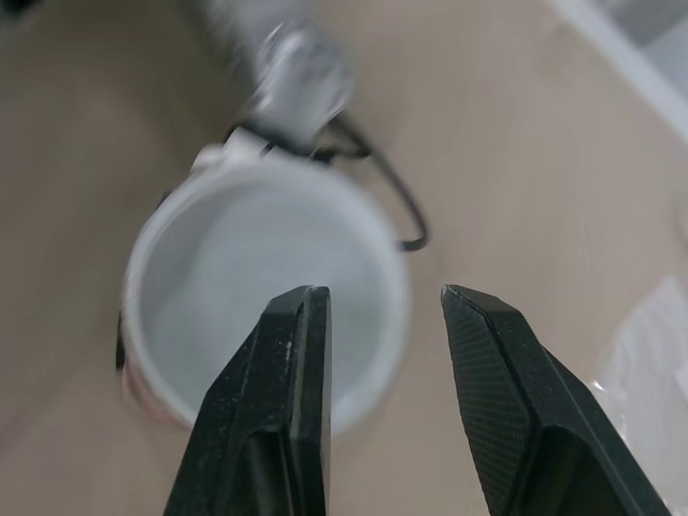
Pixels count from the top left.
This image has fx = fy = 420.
Hey, which is nearer the camera, the surface at (447, 304) or the surface at (488, 409)? Answer in a sentence.
Answer: Measured from the camera, the closer of the surface at (447, 304) and the surface at (488, 409) is the surface at (488, 409).
How far from the camera would you say the surface at (303, 359) is? Answer in a sentence.
Answer: From the lens, the surface at (303, 359) is about 6.8 cm away.
Is the separation between the surface at (446, 298) and the camera under 6.4 cm? Return a boolean.
Answer: False
Report the depth value at the surface at (478, 460). Answer in a sentence.
Answer: From where the picture was taken, the surface at (478, 460) is about 7.7 cm away.
What's the camera's distance to the surface at (510, 474)? Answer in a sentence.
Answer: The estimated depth of the surface at (510, 474) from the camera is 6.4 cm.
